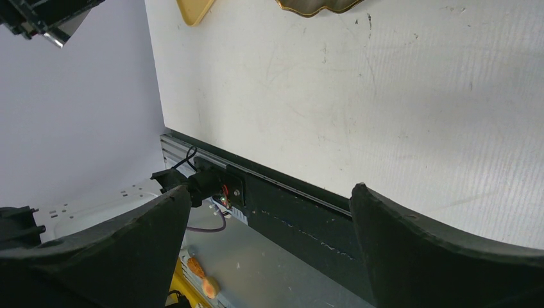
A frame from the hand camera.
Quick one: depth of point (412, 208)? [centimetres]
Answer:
34.2 cm
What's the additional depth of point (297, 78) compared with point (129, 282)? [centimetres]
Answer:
32.8 cm
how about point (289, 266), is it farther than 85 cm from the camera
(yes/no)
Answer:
no
